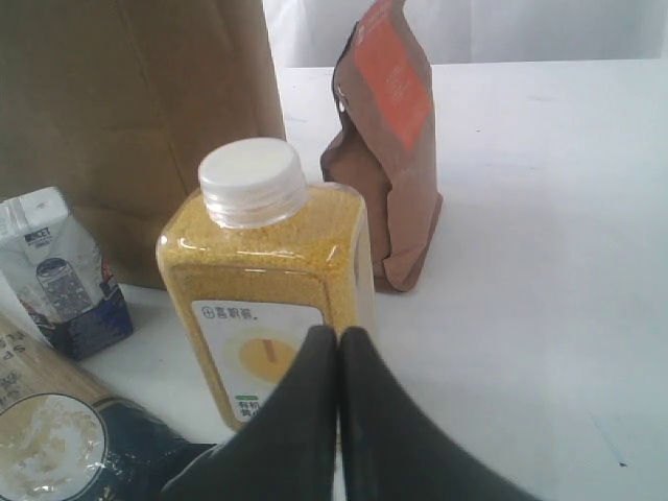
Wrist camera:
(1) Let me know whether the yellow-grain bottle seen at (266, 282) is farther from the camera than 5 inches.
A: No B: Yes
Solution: B
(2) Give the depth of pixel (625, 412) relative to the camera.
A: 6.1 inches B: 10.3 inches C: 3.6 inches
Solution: B
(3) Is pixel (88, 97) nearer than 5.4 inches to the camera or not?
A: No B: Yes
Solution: A
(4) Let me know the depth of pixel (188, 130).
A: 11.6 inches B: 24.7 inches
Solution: A
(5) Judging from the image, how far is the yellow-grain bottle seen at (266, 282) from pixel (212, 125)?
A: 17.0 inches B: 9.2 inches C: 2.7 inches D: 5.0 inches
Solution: D
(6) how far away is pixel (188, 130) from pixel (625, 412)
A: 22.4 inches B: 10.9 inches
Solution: B
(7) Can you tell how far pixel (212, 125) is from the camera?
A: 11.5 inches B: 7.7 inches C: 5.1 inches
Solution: A
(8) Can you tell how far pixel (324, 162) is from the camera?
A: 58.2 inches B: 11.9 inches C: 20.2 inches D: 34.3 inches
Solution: B
